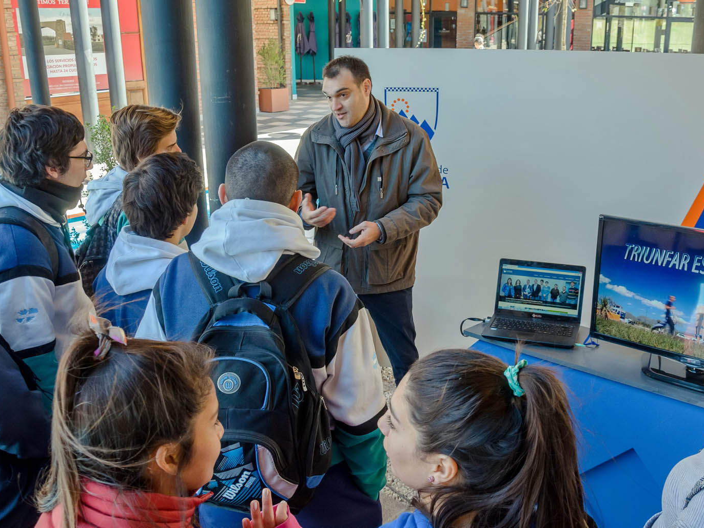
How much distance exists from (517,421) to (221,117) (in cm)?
231

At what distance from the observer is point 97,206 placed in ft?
7.91

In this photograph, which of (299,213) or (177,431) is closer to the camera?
(177,431)

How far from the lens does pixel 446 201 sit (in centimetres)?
353

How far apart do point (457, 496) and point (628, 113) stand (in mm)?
2466

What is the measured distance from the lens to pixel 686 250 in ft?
6.44

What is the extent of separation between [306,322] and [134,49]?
38.5ft

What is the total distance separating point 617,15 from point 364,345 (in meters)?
17.9

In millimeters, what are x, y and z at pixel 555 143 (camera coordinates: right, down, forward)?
(1050, -618, 3181)

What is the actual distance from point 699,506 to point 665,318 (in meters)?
1.07

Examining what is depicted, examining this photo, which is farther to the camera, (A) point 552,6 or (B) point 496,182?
(A) point 552,6

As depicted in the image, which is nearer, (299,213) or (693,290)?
(693,290)

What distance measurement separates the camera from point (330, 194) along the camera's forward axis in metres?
2.97

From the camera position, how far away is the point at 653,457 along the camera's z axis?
1848 millimetres

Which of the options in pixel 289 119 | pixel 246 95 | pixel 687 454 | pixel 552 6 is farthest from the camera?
pixel 552 6

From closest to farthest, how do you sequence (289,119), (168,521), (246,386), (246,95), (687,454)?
(168,521)
(246,386)
(687,454)
(246,95)
(289,119)

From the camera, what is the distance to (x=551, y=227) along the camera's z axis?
3.29 m

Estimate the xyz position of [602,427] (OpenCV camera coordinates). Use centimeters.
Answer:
(80, 52, 196)

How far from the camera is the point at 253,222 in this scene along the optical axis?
1.54 metres

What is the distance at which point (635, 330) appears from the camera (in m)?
2.09

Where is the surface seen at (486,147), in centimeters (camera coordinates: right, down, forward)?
(73, -63, 336)

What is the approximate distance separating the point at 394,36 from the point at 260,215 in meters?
21.0

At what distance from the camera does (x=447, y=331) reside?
147 inches
